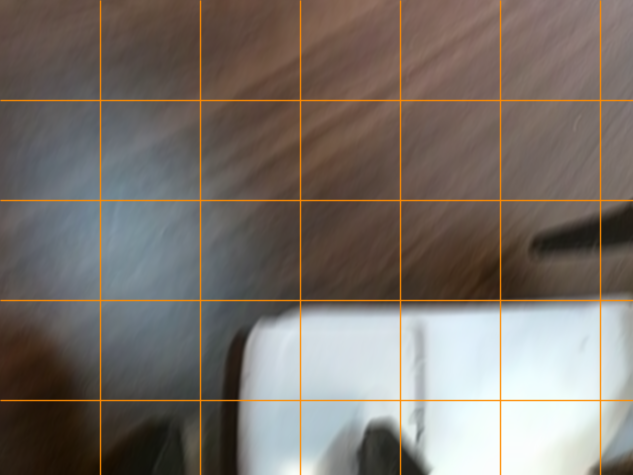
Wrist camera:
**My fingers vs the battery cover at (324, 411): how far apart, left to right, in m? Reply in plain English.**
I'd say 0.010 m to the right.

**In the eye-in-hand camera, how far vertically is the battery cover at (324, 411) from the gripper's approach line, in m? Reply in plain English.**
Estimate: 0.006 m up.

